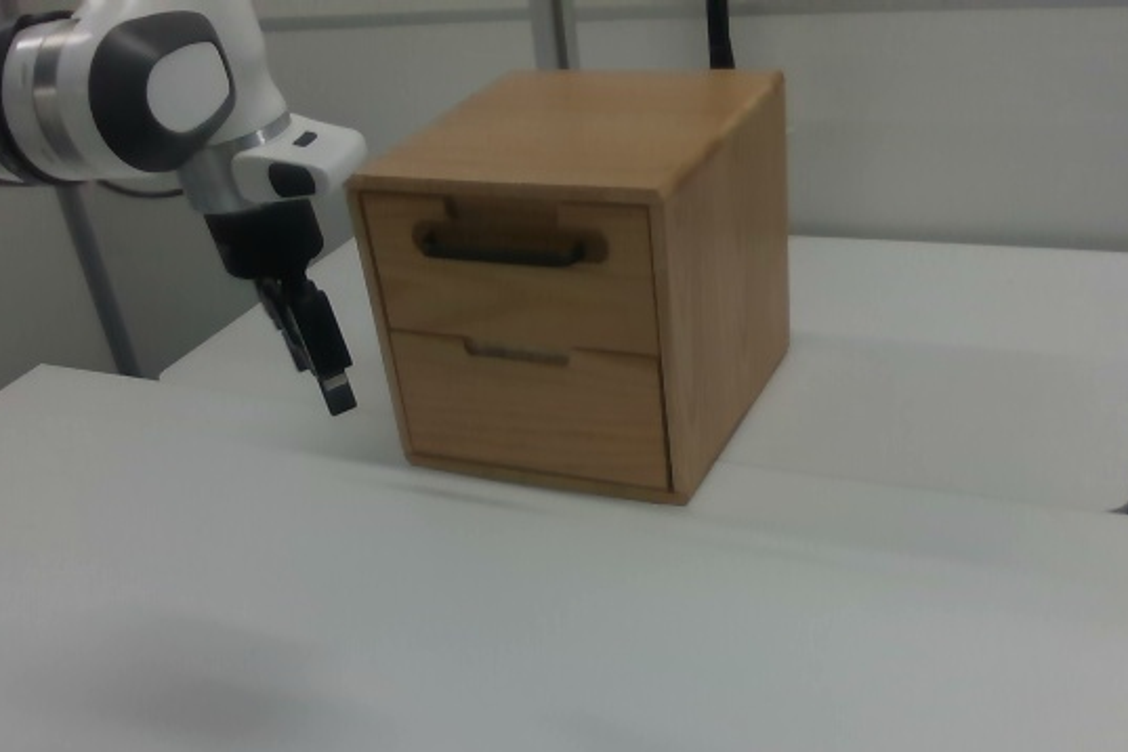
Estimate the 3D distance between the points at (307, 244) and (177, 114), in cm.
16.1
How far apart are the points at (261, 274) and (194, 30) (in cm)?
18.0
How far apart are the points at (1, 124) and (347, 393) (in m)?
0.296
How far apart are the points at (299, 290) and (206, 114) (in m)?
0.163
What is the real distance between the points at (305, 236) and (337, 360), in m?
0.091
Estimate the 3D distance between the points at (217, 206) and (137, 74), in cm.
13.8
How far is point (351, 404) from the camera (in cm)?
96.3
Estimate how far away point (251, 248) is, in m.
0.899
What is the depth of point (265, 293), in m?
0.960
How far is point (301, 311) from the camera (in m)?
0.898
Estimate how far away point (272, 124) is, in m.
0.862
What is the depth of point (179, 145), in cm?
78.1
